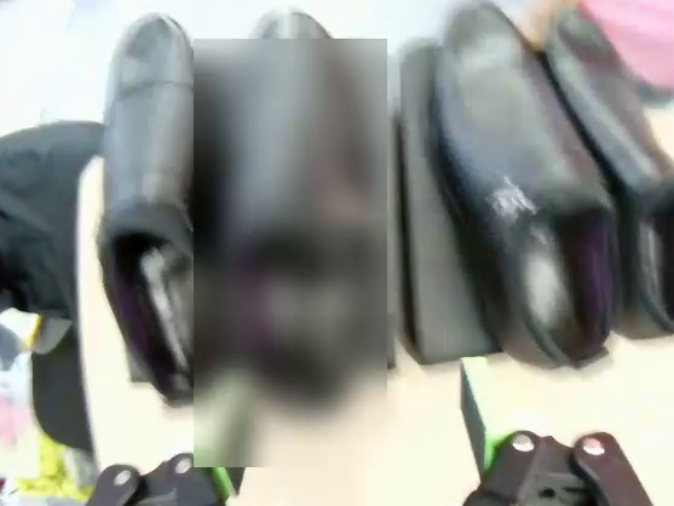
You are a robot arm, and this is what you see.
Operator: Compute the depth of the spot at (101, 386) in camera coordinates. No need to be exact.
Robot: Roughly 0.37 m.
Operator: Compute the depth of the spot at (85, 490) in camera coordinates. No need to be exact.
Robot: Roughly 1.09 m.
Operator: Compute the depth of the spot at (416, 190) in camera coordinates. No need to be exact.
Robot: Roughly 0.31 m.
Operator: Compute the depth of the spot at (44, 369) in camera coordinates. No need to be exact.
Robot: Roughly 0.85 m.
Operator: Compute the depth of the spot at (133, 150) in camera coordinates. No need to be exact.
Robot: Roughly 0.24 m.
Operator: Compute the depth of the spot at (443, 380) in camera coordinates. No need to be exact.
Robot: Roughly 0.37 m.
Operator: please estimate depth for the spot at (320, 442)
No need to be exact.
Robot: Roughly 0.36 m.
